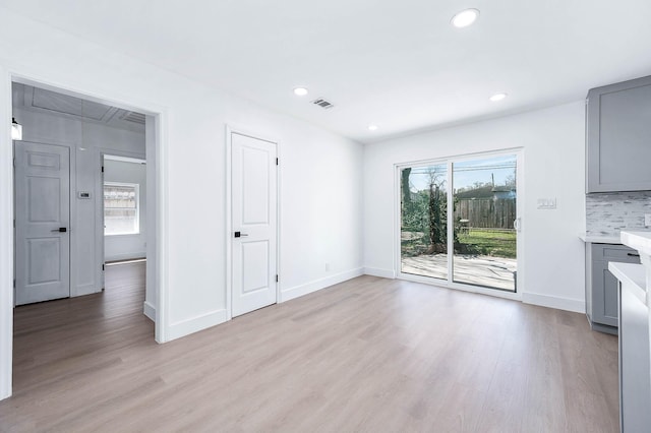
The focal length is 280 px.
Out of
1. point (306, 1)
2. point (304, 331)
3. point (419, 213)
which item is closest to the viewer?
point (306, 1)

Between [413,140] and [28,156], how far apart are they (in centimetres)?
566

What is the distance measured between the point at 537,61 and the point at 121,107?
12.3 feet

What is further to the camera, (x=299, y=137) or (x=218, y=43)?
(x=299, y=137)

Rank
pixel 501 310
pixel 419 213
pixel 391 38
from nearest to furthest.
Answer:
pixel 391 38
pixel 501 310
pixel 419 213

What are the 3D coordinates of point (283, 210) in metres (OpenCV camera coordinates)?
(-0.58, -0.08, 3.86)

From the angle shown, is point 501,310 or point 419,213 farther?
point 419,213

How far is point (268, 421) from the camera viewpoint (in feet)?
5.42

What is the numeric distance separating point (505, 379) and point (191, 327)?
9.15 feet

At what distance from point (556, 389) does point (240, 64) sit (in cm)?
360

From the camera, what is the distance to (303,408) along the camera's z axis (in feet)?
5.80

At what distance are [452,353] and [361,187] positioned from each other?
11.4 ft

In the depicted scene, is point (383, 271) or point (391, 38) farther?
point (383, 271)

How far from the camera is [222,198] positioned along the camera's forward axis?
124 inches

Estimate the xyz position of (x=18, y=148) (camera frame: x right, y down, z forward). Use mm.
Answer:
(-4101, -904, 3746)

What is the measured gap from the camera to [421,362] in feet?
7.49

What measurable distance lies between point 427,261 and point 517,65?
10.4 feet

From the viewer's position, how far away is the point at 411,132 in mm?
4711

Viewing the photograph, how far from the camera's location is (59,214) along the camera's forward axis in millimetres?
4039

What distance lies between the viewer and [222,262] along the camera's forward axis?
10.3 ft

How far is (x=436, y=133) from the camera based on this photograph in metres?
4.55

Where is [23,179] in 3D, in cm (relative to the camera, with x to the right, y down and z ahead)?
(-408, -50, 379)

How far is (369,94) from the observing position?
3215 millimetres
